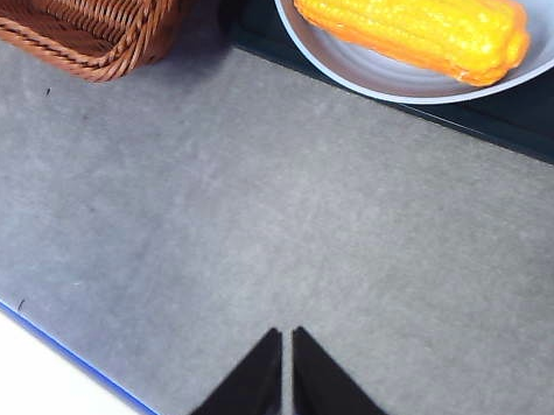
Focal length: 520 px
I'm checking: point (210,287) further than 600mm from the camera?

Nope.

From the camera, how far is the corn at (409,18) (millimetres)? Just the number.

263

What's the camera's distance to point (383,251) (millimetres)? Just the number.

294

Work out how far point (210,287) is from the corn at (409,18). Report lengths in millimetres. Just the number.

190

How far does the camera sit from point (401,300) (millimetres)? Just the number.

286

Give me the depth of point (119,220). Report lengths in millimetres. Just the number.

358

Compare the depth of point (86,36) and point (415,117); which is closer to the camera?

point (415,117)

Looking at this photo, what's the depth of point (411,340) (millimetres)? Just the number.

281

